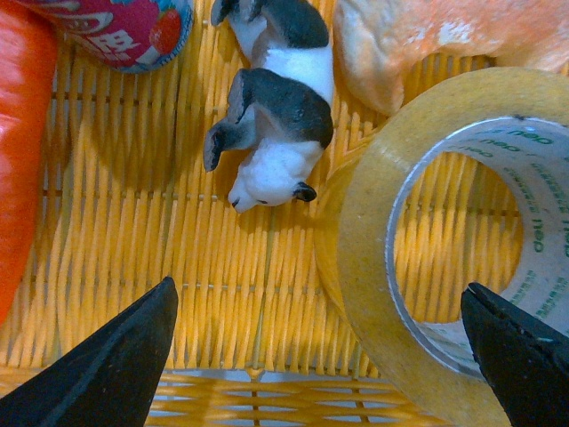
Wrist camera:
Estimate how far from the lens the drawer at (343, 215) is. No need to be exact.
No drawer in view, so I can't say.
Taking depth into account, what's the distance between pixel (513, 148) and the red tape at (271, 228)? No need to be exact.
There isn't a red tape in this view.
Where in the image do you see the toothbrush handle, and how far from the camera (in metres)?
I'd need a view that shows the toothbrush handle, and this one doesn't.
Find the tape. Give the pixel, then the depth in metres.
(372, 268), 0.10m
